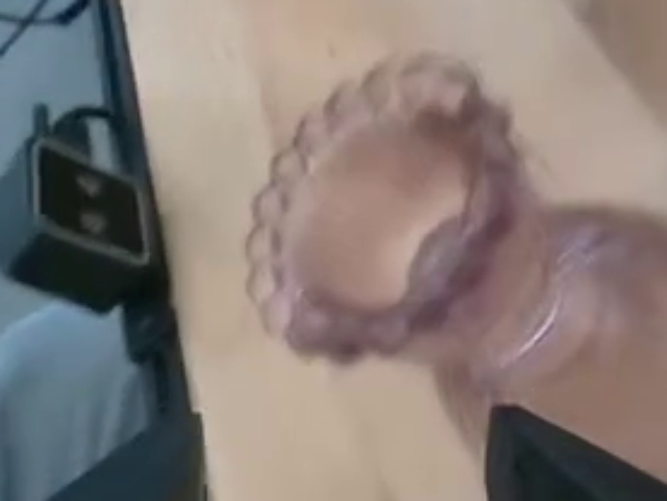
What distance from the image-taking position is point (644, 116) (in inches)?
7.16

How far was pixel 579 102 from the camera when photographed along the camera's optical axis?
0.194 metres

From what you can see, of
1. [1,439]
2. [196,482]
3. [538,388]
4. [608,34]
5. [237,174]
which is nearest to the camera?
[196,482]

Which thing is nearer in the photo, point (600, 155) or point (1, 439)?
point (600, 155)

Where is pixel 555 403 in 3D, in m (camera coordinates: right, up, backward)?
(0.047, -0.033, -0.169)

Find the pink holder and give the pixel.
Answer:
(526, 314)

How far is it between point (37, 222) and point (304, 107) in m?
0.094

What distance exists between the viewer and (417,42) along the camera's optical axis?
23.7 cm

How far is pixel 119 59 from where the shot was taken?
35.8 cm

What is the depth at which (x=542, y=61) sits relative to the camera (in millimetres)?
205

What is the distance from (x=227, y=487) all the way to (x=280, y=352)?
0.042m

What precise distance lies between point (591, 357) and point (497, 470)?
0.075 m

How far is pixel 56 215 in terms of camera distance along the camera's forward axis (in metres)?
0.244

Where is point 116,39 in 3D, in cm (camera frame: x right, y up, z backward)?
(-10.3, 9.9, -36.7)

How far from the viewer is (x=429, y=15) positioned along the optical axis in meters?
0.237

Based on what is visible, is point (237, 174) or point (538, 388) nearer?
point (538, 388)

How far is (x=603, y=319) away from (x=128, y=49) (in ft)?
0.867

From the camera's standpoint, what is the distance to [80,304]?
10.15 inches
